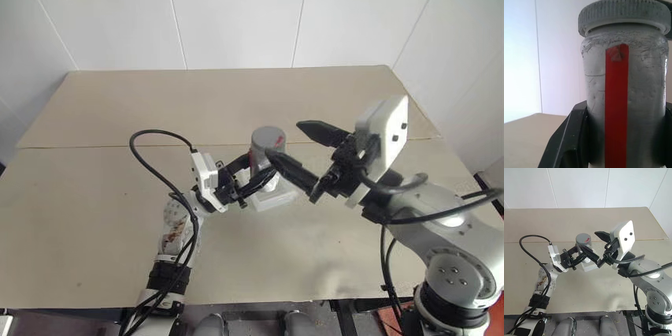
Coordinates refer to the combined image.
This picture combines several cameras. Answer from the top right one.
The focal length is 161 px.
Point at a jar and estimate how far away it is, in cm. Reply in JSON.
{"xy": [623, 99], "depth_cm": 6.6}
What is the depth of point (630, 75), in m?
0.065
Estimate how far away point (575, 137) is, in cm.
6.1
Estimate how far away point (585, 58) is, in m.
0.073
